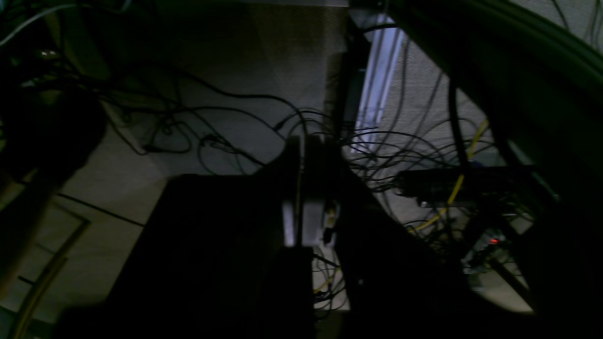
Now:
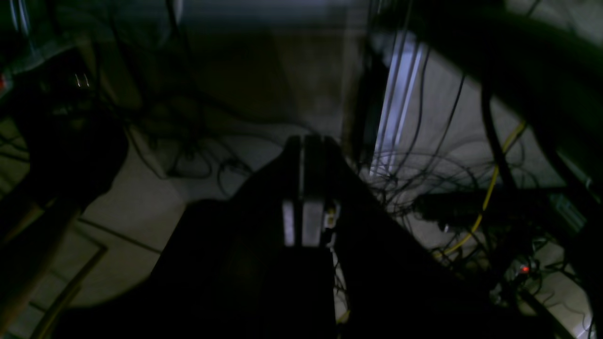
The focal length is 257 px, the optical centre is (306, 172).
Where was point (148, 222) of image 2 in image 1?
[129, 196]
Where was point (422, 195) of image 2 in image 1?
[402, 171]
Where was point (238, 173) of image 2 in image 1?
[219, 148]
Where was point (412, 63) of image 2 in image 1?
[395, 39]
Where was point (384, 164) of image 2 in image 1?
[365, 141]
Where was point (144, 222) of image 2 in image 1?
[125, 196]
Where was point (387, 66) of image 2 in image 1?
[369, 40]
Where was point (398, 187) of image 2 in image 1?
[379, 163]
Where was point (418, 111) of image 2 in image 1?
[400, 89]
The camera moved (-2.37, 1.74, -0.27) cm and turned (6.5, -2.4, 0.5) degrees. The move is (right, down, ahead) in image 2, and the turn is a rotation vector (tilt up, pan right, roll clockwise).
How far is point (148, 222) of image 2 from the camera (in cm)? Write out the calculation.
Same point in image 1: (129, 196)
Lens distortion: small
Corrected for the turn = (129, 196) rotated by (-6.5, 2.4, -0.5) degrees = (142, 226)
Shift in x = 142 - 148 = -6 px, too small to triangulate
Estimated depth ~ 106.2 cm
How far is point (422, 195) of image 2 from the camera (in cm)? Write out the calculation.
Same point in image 1: (402, 171)
Lens distortion: small
Corrected for the turn = (402, 171) rotated by (-6.5, 2.4, -0.5) degrees = (415, 200)
Shift in x = 415 - 422 = -7 px, too small to triangulate
Estimated depth ~ 80.6 cm
